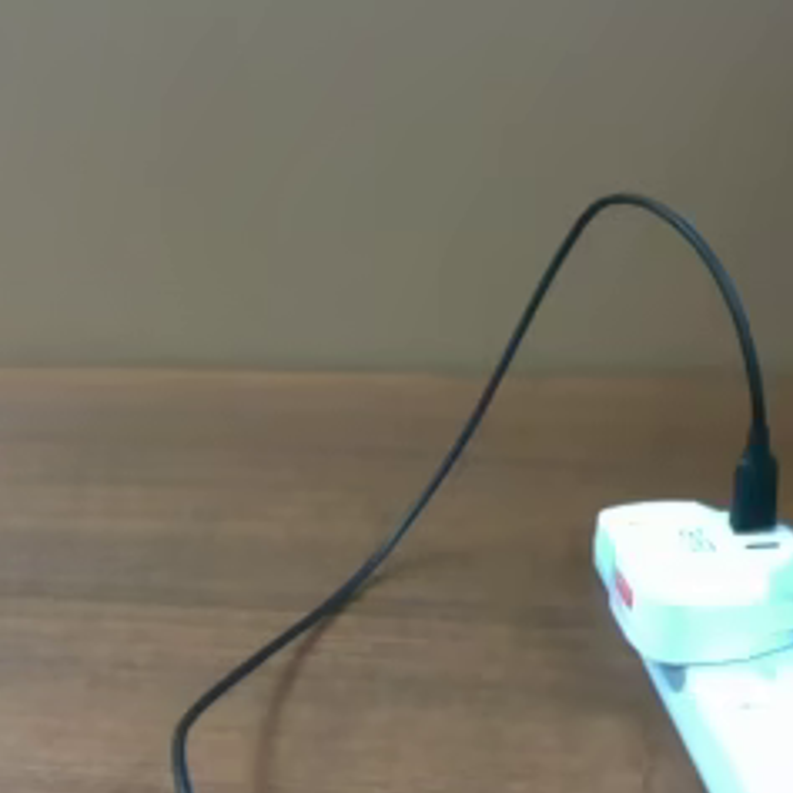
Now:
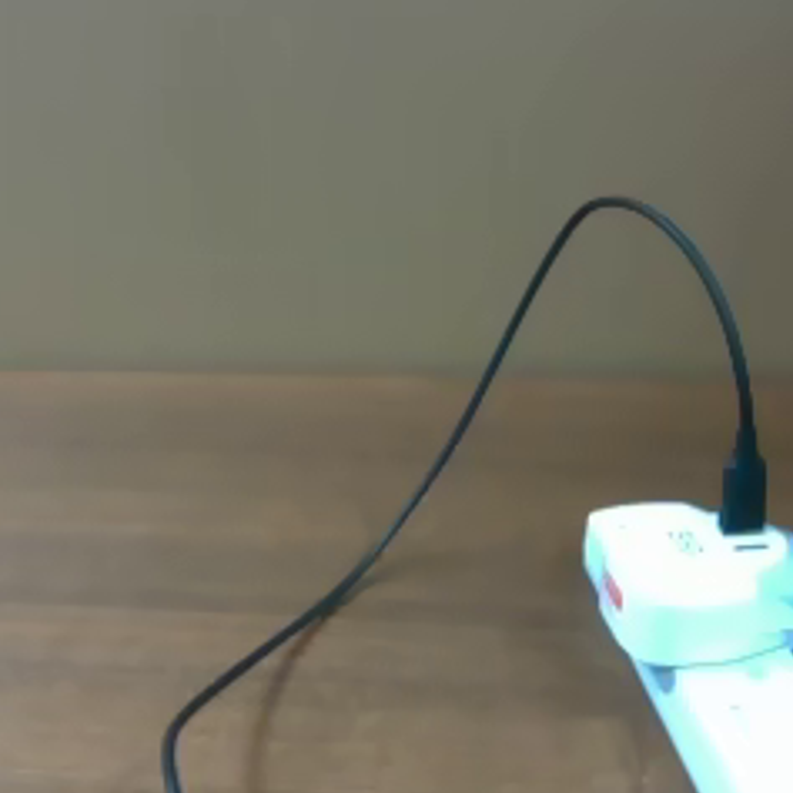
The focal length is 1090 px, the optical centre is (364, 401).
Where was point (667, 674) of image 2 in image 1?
[677, 672]
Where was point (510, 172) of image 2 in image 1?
[520, 169]
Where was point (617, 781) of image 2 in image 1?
[627, 779]
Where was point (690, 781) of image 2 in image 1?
[700, 779]
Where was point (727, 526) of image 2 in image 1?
[738, 525]
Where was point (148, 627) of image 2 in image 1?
[158, 623]
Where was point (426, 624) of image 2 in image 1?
[435, 621]
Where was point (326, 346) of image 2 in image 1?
[335, 343]
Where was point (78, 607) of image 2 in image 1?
[87, 603]
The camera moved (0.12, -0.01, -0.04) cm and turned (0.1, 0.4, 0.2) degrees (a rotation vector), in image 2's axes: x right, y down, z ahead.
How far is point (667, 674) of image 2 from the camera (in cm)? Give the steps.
Match in image 1: (677, 672)
Lens distortion: small
Corrected for the turn = (677, 672) rotated by (-0.1, -0.4, -0.2) degrees = (670, 672)
Disparity in x = 670 - 667 = 3 px, too small to triangulate
Depth: about 36.5 cm
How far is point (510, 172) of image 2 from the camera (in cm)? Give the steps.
Match in image 1: (520, 169)
Lens distortion: small
Corrected for the turn = (520, 169) rotated by (-0.1, -0.4, -0.2) degrees = (511, 171)
Disparity in x = 511 - 510 = 1 px, too small to triangulate
Depth: about 60.1 cm
